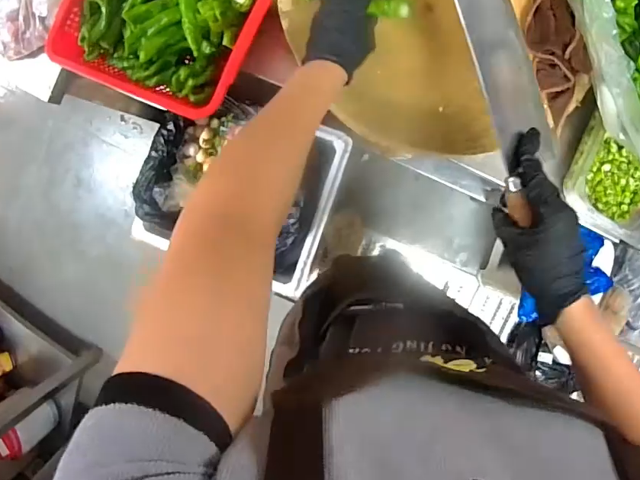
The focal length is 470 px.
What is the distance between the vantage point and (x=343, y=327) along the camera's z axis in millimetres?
522

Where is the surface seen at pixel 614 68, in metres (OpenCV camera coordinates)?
(0.314, -0.187, 0.412)

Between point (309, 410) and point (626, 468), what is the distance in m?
0.176

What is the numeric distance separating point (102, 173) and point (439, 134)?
4.271ft

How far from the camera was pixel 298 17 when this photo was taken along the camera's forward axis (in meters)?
0.521

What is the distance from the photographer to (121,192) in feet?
4.780

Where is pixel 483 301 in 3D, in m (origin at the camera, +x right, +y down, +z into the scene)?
(0.504, 0.197, 1.394)

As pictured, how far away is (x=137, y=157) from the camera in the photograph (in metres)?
1.435

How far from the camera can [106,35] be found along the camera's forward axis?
1.915 feet

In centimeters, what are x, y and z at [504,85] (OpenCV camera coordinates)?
(17.9, -15.4, 42.1)

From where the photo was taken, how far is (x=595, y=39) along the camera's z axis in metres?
0.420

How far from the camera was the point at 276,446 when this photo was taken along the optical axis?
0.679 ft

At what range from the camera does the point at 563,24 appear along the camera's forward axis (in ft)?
1.572

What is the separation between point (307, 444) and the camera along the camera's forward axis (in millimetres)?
208
